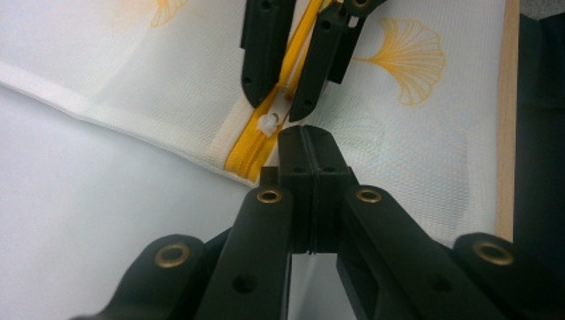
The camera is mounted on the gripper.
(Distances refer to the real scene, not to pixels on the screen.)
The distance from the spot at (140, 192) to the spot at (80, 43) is 92 mm.
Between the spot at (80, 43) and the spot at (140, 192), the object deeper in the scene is the spot at (80, 43).
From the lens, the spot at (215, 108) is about 124 mm away.
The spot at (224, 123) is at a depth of 119 mm.
